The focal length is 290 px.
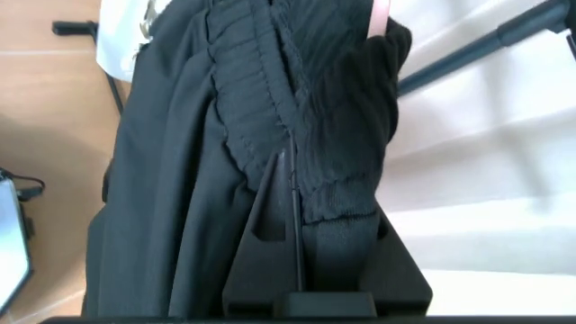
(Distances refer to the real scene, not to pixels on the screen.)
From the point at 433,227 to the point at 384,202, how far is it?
131mm

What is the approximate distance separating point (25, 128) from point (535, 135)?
1343mm

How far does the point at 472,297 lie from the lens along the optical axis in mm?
611

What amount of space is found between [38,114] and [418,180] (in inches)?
46.75

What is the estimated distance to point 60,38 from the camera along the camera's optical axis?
108.4cm

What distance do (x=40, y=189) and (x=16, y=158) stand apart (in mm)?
265

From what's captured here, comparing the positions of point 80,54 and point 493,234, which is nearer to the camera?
point 493,234

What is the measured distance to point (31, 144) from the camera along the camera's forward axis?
3.104 ft

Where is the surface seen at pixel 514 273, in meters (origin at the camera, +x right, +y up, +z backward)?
(0.428, -0.214, -0.538)

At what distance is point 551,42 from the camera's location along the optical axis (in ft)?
1.417

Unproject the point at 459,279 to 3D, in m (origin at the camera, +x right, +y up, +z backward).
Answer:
(0.379, -0.262, -0.628)

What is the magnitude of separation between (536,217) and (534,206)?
1.9 cm

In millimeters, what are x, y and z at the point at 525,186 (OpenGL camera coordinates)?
(417, -49, -502)

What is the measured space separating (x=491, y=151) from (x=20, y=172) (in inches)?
49.73

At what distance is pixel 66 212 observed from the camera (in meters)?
0.944

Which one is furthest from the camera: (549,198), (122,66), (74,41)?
(74,41)

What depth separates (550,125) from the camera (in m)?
0.462

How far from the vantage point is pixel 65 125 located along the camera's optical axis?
3.330ft

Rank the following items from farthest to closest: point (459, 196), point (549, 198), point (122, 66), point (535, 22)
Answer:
point (122, 66), point (459, 196), point (549, 198), point (535, 22)

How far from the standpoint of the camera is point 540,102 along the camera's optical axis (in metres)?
0.467

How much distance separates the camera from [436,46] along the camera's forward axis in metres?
0.573

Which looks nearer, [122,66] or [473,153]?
[473,153]

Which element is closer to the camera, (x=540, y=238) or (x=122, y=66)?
(x=540, y=238)
